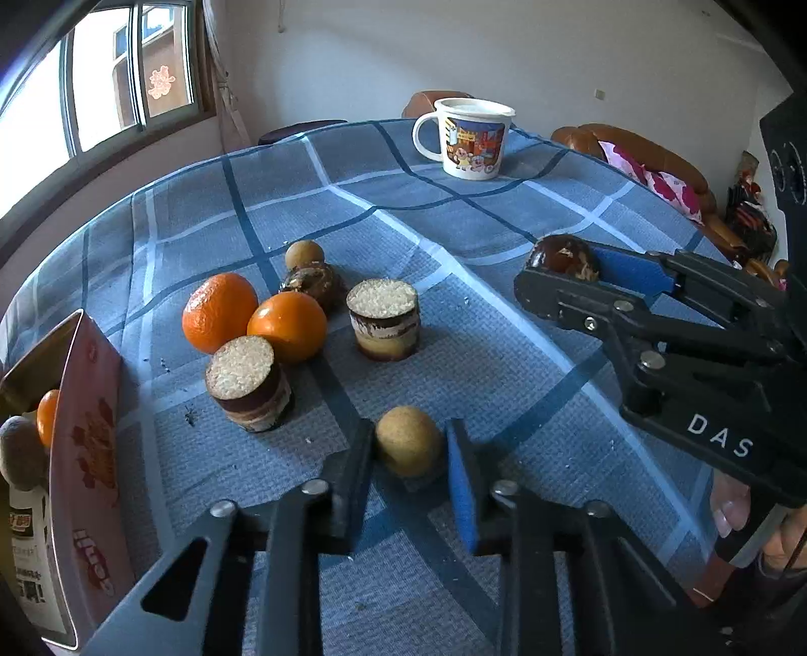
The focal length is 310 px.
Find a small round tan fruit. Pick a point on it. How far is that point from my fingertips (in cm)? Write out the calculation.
Where the fingertips would meet: pixel (405, 428), depth ≈ 13.1 cm
Small round tan fruit: pixel (409, 448), depth ≈ 10.3 cm
Ahead = object depth − fingertip depth = 10.3 − 13.1 = -2.8 cm
Right of the fingertips ≈ 0.1 cm
Down from the fingertips ≈ 0.0 cm
Total distance = √(ahead² + right² + down²) = √((-2.8)² + 0.1² + 0.0²) = 2.8 cm
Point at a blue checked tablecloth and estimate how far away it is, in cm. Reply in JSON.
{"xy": [454, 212], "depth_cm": 26.4}
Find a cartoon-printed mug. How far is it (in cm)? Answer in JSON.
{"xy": [472, 137], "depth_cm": 28.5}
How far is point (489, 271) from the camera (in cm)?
19.7
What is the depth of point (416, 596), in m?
0.083
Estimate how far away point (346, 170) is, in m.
0.319
